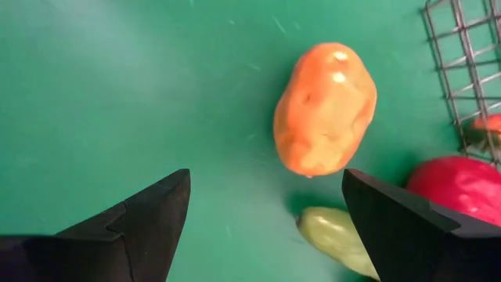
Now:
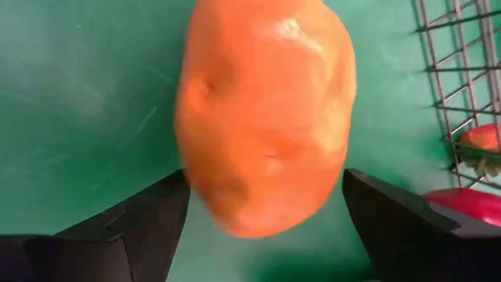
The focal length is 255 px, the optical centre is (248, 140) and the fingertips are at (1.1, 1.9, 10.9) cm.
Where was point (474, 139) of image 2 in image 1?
[480, 125]
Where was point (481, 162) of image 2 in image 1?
[483, 142]
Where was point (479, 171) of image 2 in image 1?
[483, 150]
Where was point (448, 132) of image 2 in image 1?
[457, 119]
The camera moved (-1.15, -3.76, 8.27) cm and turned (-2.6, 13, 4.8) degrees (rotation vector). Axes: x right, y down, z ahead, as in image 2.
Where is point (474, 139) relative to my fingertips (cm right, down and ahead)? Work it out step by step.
In image 1: (480, 125)
Lens distortion: small
Without the rotation = (480, 125) rotated by (2.6, -13, -4.8) degrees = (390, 102)
Parallax in x = 390 - 474 = -84 px
Pixels from centre = 390 - 248 = 142 px
Depth = (focal length · move right - pixels from centre · move ahead) / parallax = (255 · (-1.15) - 142 · 8.27) / (-84) = (-293.25 - 1174.34) / (-84) = -1467.59 / (-84) = 17.5 cm
Right of the camera ≈ 15.8 cm
Down from the camera ≈ 0.0 cm
From the fingertips = (right, down, depth) - fingertips = (15.8, 0.0, 17.5) - (1.1, 1.9, 10.9) = (14.7, -1.9, 6.6) cm
Between the fingers? no
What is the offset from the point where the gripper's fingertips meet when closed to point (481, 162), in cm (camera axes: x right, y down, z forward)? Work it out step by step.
In image 1: (483, 142)
Lens distortion: small
Without the rotation = (483, 142) rotated by (2.6, -13, -4.8) degrees = (393, 116)
Parallax in x = 393 - 481 = -88 px
Pixels from centre = 393 - 248 = 145 px
Depth = (focal length · move right - pixels from centre · move ahead) / parallax = (255 · (-1.15) - 145 · 8.27) / (-88) = (-293.25 - 1199.15) / (-88) = -1492.4 / (-88) = 17.0 cm
Right of the camera ≈ 15.8 cm
Down from the camera ≈ 1.5 cm
From the fingertips = (right, down, depth) - fingertips = (15.8, 1.5, 17.0) - (1.1, 1.9, 10.9) = (14.7, -0.4, 6.1) cm
Between the fingers? no
